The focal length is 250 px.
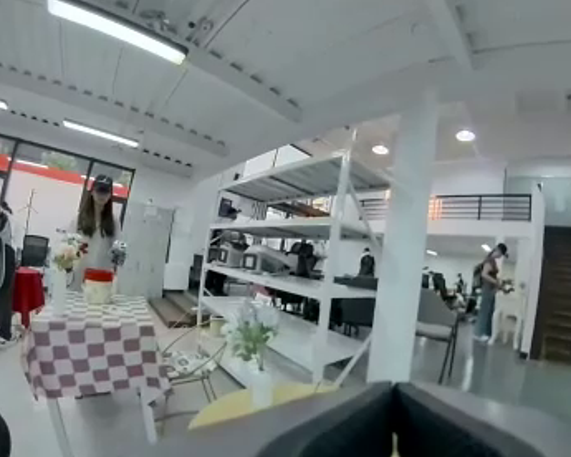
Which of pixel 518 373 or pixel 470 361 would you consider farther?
pixel 470 361

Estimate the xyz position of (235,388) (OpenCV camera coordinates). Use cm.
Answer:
(-53.5, 138.9, 209.4)

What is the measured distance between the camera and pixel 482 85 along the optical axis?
1.270m

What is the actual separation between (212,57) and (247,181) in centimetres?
123.7

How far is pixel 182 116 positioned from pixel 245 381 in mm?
3483

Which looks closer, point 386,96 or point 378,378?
point 378,378

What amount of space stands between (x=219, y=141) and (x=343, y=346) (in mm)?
3857

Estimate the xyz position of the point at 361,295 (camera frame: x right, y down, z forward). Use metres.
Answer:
(0.470, 0.433, 1.517)

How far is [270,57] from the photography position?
2.193m

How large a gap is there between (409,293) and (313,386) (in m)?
0.972

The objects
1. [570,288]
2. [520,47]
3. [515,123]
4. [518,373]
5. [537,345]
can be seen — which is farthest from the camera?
[515,123]

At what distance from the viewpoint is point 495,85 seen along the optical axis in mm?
1215

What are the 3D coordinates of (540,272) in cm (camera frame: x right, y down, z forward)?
(285.3, 45.5, 181.6)

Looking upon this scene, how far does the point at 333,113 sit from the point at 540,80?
6.100 ft

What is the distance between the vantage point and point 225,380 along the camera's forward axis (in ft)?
7.311

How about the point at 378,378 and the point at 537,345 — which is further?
the point at 537,345

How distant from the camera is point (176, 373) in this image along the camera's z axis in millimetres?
1327

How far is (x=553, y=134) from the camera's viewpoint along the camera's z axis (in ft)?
11.941

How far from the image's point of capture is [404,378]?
55.18 inches

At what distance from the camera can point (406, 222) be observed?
59.68 inches

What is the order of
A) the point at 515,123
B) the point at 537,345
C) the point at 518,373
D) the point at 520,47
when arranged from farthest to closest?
the point at 515,123 > the point at 537,345 > the point at 518,373 > the point at 520,47

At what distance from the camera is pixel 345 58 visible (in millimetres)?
1966

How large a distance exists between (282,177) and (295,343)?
133.5cm
